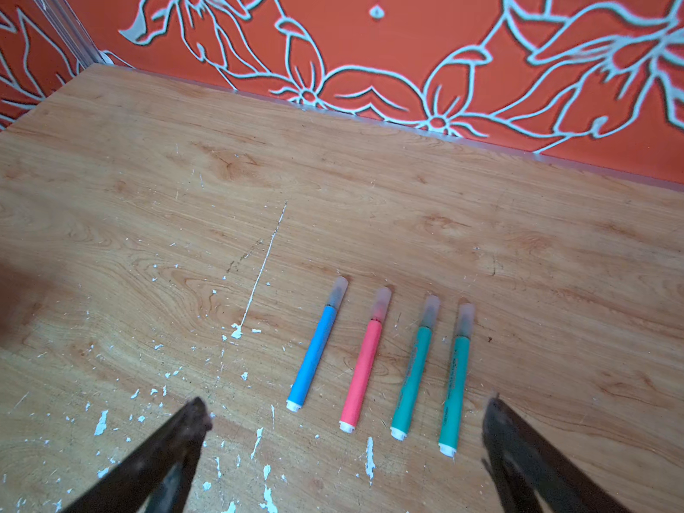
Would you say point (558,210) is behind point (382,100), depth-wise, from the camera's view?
No.
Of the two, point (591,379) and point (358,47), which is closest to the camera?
Point (591,379).
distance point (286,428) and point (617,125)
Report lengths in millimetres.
542 mm.
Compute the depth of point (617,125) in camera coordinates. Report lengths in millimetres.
387 mm.
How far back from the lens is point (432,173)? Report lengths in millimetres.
420 mm.
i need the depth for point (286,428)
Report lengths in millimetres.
274 mm.
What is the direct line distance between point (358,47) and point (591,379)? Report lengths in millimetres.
482 mm.
